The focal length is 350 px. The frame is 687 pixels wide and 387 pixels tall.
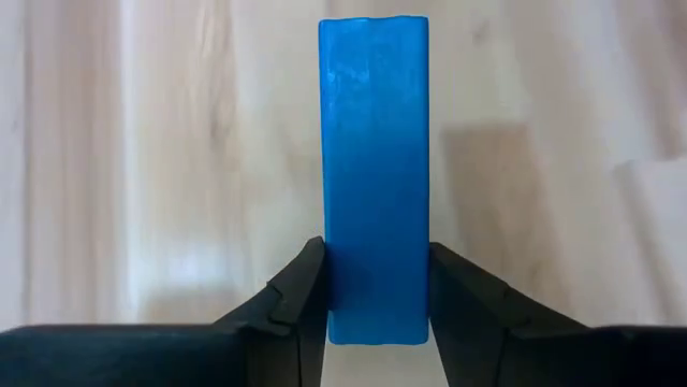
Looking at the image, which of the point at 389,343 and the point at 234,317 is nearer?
the point at 234,317

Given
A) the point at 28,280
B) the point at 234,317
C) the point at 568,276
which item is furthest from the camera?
the point at 568,276

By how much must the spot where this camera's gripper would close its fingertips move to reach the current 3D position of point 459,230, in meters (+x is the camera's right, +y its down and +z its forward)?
(0.039, -0.005, 0.041)

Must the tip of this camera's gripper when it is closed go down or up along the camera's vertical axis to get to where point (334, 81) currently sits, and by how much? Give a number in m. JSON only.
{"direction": "up", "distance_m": 0.049}

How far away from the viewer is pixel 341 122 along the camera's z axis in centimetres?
9.2

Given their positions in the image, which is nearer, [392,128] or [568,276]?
[392,128]

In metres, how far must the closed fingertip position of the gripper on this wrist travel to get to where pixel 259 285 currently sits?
0.05

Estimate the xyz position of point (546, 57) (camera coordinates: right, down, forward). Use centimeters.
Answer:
(10.3, -7.1, 17.6)

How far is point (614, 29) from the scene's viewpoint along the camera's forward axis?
7.40 inches

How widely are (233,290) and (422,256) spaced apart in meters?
0.07

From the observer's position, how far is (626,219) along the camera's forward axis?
16.7cm

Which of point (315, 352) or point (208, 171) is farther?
point (208, 171)

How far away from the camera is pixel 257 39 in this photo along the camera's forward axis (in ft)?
0.49

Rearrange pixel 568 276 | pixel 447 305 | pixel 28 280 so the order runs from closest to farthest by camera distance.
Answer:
pixel 447 305, pixel 28 280, pixel 568 276

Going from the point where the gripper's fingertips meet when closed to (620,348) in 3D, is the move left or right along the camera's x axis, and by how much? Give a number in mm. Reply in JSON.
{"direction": "right", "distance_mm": 20}

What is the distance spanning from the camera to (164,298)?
126 millimetres

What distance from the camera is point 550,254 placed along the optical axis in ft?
0.51

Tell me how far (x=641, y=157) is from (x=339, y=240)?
0.17 m

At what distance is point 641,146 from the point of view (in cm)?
17.6

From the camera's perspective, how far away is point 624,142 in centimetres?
17.5

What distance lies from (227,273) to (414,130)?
0.09 m

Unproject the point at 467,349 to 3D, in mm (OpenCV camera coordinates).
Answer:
(26, 33, 74)

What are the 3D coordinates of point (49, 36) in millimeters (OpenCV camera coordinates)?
(-117, -63, 136)

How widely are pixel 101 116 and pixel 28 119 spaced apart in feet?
0.08

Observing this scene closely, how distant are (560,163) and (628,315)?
75 mm

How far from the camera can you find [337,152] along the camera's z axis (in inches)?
3.67
